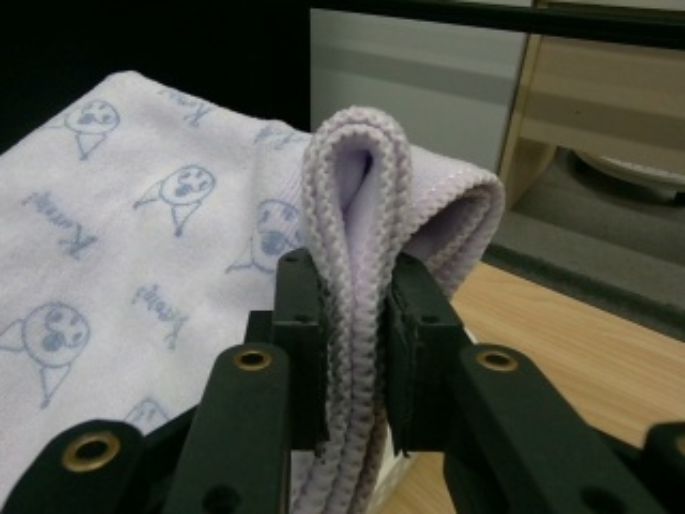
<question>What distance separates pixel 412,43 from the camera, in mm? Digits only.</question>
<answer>1330</answer>
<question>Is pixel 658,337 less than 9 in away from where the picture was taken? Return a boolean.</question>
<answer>False</answer>
